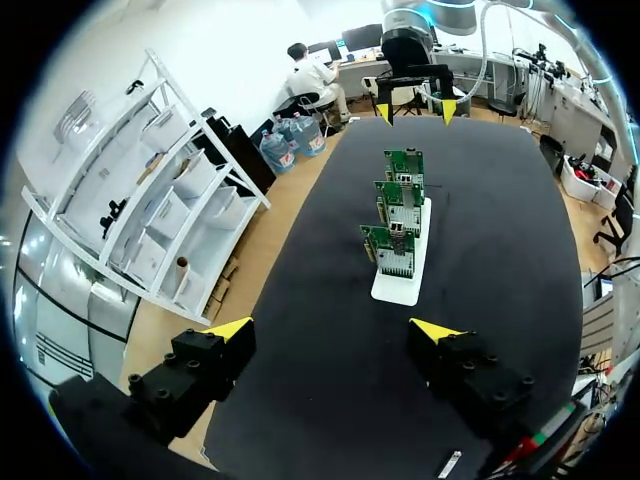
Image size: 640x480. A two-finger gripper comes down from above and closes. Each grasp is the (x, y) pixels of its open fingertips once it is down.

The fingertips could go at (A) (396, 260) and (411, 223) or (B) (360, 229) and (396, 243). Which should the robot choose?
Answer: A

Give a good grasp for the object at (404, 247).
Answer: [[352, 236], [424, 242]]

